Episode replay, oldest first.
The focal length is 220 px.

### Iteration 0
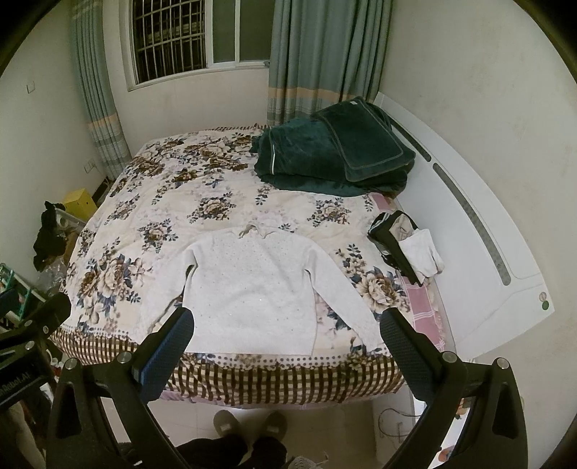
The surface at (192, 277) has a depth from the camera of 80.6 centimetres.

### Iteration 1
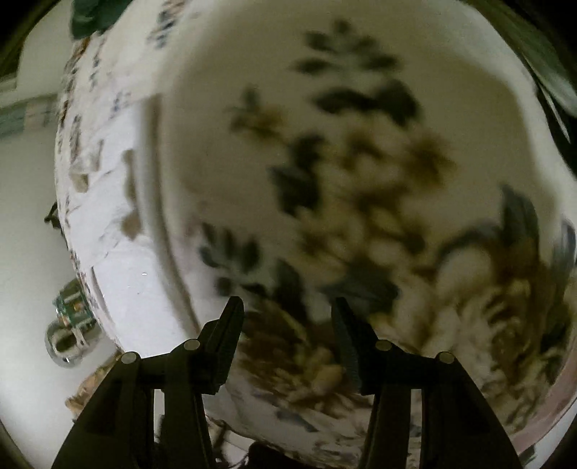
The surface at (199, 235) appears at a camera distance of 15.2 centimetres.

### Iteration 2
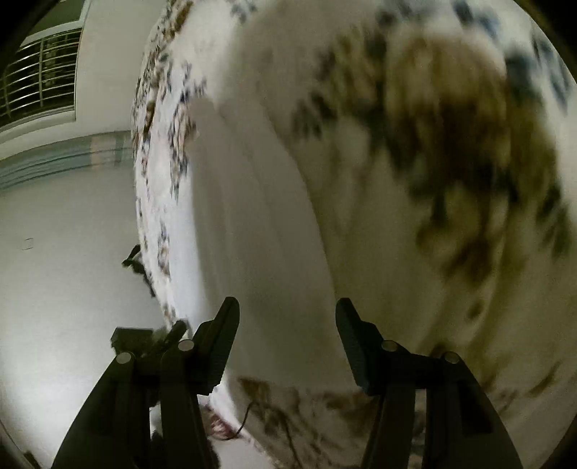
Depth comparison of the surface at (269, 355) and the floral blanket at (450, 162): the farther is the surface at (269, 355).
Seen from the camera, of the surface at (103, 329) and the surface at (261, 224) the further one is the surface at (103, 329).
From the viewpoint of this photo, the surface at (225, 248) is 20.0 centimetres away.
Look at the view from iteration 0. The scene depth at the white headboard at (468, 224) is 68.3 centimetres.
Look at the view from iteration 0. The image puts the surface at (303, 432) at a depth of 78.2 centimetres.
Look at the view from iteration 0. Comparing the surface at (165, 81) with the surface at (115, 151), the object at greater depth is the surface at (115, 151).
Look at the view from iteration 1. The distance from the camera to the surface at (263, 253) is 13.8 centimetres.
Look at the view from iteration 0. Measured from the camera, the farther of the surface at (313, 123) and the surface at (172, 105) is the surface at (172, 105).
